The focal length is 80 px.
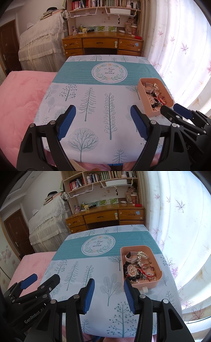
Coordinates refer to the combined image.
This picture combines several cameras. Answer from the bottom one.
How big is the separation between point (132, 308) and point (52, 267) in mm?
494

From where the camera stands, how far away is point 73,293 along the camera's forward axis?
0.274 metres

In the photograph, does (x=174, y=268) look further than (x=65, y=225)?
No

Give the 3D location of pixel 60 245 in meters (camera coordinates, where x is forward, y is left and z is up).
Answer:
(1.338, 0.940, 0.320)

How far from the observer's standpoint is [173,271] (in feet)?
1.330

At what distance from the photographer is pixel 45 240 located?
1270 millimetres

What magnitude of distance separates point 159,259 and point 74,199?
1700 mm

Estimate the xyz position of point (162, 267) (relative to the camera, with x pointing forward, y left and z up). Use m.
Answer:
(0.278, -0.220, -0.025)

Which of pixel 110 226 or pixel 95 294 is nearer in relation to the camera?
pixel 95 294

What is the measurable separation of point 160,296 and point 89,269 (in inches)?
11.69

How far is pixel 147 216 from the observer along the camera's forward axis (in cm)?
70.5

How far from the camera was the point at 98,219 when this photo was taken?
1.007 meters

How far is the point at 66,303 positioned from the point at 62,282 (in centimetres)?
30.2

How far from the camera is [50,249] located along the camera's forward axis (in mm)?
1452

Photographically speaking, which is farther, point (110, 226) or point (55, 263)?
point (110, 226)

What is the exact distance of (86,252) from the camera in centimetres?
43.0

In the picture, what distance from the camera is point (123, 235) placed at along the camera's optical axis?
0.482 m
